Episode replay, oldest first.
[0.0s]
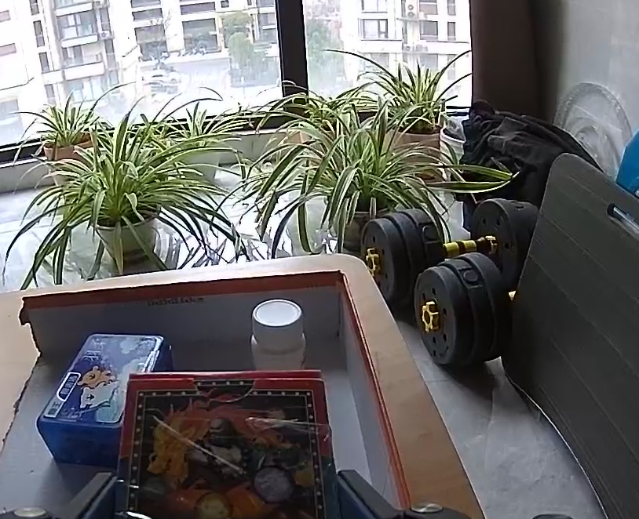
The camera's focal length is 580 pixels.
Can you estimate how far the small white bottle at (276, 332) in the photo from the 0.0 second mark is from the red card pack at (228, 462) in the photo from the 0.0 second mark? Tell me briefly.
19.7 cm or so.
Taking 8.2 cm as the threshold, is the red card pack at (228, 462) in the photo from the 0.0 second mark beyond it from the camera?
yes
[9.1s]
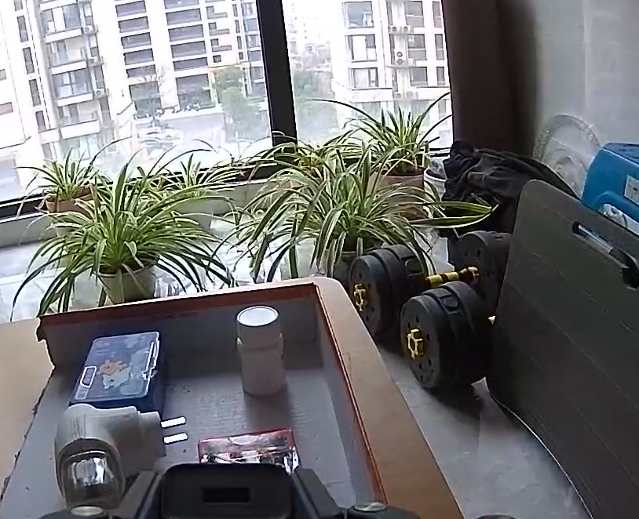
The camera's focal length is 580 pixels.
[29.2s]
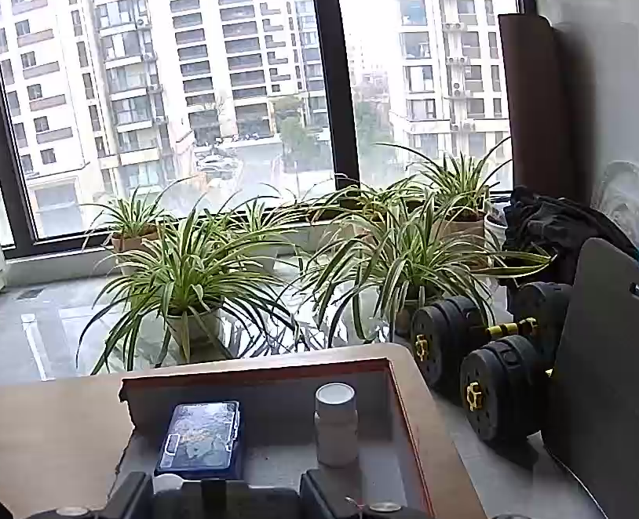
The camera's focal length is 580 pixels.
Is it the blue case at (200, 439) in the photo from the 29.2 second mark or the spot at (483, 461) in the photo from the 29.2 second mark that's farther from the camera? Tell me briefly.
The spot at (483, 461) in the photo from the 29.2 second mark is further.
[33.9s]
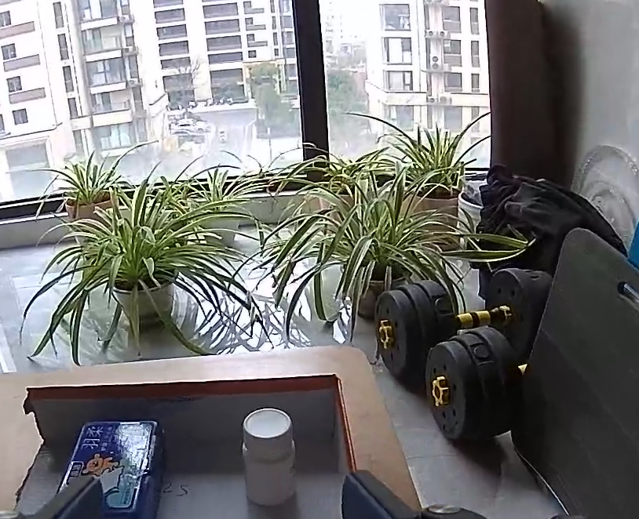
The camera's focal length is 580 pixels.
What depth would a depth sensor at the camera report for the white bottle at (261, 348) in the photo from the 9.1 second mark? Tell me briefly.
I'd estimate 39.0 cm.
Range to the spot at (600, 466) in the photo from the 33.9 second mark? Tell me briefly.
Estimated at 69.0 cm.
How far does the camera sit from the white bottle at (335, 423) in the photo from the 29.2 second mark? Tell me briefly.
40.7 cm, roughly.
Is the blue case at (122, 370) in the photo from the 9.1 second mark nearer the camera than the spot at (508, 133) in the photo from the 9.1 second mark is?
yes
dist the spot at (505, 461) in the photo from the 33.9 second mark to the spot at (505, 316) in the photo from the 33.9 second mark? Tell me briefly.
The distance is about 33.4 cm.
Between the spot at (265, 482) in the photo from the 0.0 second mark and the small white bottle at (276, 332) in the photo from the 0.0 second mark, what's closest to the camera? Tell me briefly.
The closer one is the spot at (265, 482) in the photo from the 0.0 second mark.
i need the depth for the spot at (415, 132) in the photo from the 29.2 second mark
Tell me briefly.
About 198.5 cm.
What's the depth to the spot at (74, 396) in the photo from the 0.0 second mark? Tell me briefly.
Roughly 30.5 cm.
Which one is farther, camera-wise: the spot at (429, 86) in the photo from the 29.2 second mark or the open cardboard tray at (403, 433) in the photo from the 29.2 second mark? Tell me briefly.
It's the spot at (429, 86) in the photo from the 29.2 second mark.
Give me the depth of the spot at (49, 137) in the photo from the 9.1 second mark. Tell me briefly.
Maybe 185.6 cm.
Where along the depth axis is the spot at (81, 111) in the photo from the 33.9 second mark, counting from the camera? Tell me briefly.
That's 180.2 cm.
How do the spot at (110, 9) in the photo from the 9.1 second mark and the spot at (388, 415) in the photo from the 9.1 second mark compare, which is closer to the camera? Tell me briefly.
Going with the spot at (388, 415) in the photo from the 9.1 second mark.
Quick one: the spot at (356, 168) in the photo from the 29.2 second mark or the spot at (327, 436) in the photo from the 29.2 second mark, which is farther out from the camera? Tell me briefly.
The spot at (356, 168) in the photo from the 29.2 second mark is further away.
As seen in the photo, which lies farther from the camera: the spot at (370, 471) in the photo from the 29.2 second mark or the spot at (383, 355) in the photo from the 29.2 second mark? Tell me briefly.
the spot at (383, 355) in the photo from the 29.2 second mark
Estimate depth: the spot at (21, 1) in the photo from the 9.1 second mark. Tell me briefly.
Roughly 166.4 cm.
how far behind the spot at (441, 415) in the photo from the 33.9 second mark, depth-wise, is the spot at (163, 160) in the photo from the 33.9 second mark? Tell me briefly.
My estimate is 95.6 cm.
